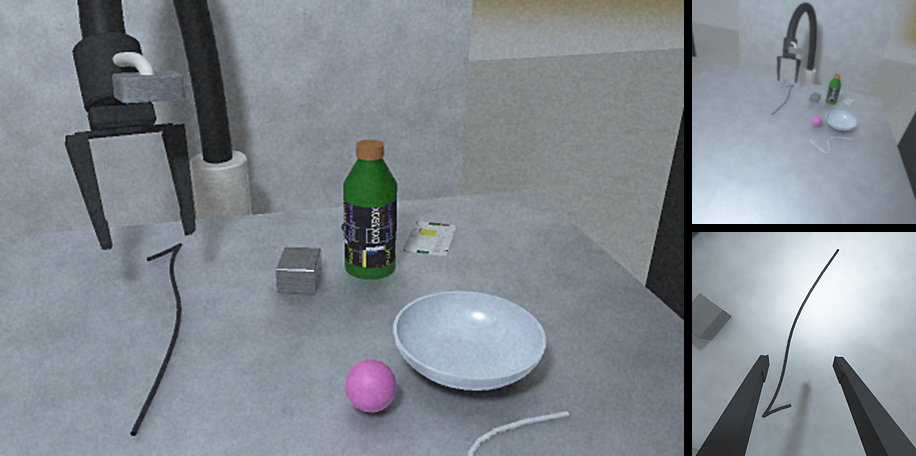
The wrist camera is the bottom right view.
> Work out how far the gripper fingertips are from the block. (Unit: centimetres) No need to be exact.
15 cm
